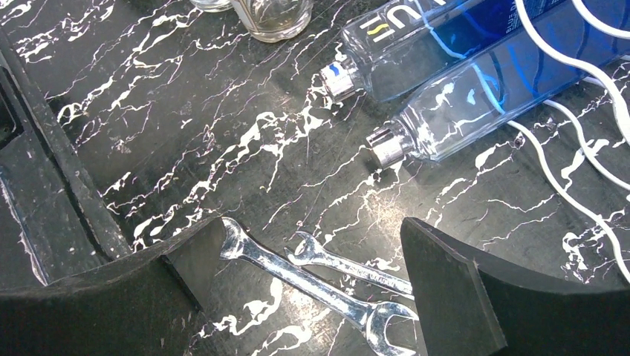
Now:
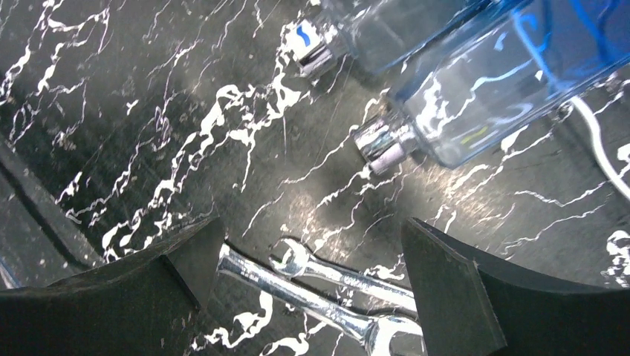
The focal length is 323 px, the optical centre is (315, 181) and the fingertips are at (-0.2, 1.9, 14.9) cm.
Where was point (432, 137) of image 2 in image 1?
[425, 140]
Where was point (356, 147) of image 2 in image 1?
[365, 160]
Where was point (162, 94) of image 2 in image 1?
[212, 115]
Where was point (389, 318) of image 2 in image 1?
[387, 305]
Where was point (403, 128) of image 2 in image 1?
[403, 132]
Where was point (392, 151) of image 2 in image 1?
[395, 150]
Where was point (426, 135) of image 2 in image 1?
[421, 138]
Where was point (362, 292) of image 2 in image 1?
[364, 281]
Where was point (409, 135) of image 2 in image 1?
[407, 141]
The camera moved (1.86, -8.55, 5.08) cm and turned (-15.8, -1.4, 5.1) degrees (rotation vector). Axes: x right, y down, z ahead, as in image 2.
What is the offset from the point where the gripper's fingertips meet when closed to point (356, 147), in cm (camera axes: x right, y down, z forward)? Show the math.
Match in image 1: (365, 160)
Lens distortion: small
Corrected for the turn = (365, 160) rotated by (15.8, 1.4, -5.1) degrees = (370, 61)
Shift in y = 61 − 147 = -86 px
Pixels from centre = 61 − 181 = -120 px
Depth = (focal length × move down − pixels from centre × move ahead) ÷ shift = (323 × (-8.55) − (-120) × 5.08) ÷ (-86) = (-2761.65 − (-609.6)) ÷ (-86) = -2152.05 ÷ (-86) = 25.0 cm
Right of the camera = (x − centre x) × depth ÷ focal length = (356 − 315) × 25.0 ÷ 323 = 3.2 cm
Down from the camera = (y − centre y) × depth ÷ focal length = (147 − 181) × 25.0 ÷ 323 = -2.6 cm
From the fingertips = (right, down, depth) − fingertips = (3.2, -2.6, 25.0) − (-0.2, 1.9, 14.9) = (3.4, -4.5, 10.1) cm
Is that point where the fingertips would close? no
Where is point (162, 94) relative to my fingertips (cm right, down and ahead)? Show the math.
Match in image 1: (212, 115)
Lens distortion: small
Corrected for the turn = (212, 115) rotated by (15.8, 1.4, -5.1) degrees = (201, 26)
Shift in y = 26 − 94 = -68 px
Pixels from centre = 26 − 181 = -155 px
Depth = (focal length × move down − pixels from centre × move ahead) ÷ shift = (323 × (-8.55) − (-155) × 5.08) ÷ (-68) = (-2761.65 − (-787.4)) ÷ (-68) = -1974.25 ÷ (-68) = 29.0 cm
Right of the camera ≈ -13.9 cm
Down from the camera ≈ -7.9 cm
From the fingertips = (right, down, depth) − fingertips = (-13.9, -7.9, 29.0) − (-0.2, 1.9, 14.9) = (-13.7, -9.8, 14.1) cm
Is that point where the fingertips would close? no
